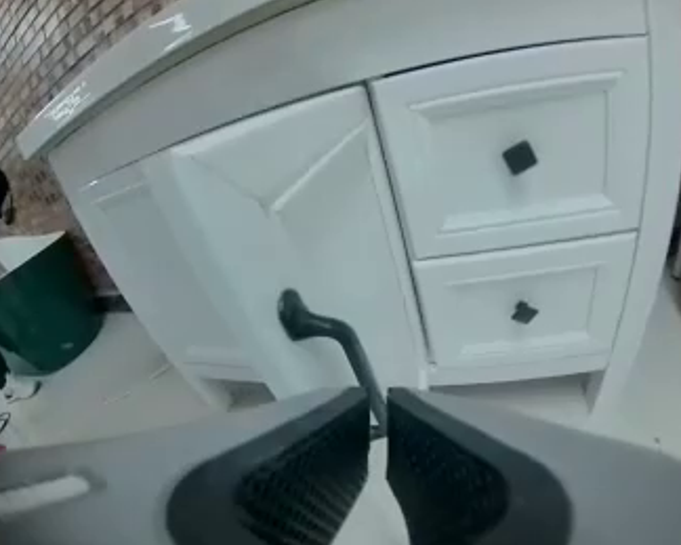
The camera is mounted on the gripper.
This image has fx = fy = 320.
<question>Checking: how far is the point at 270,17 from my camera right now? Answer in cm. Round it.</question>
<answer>The range from the camera to the point at 270,17 is 26 centimetres.</answer>
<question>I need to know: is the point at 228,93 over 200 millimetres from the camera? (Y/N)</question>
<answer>Y</answer>
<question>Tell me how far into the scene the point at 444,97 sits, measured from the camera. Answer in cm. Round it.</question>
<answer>From where the picture was taken, the point at 444,97 is about 27 centimetres away.</answer>
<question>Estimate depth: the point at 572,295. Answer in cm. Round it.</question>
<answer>From the lens, the point at 572,295 is about 37 centimetres away.</answer>
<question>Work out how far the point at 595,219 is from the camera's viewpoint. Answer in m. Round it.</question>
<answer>The camera sees the point at 595,219 at a depth of 0.30 metres.</answer>
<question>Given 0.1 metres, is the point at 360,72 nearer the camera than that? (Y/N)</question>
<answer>N</answer>
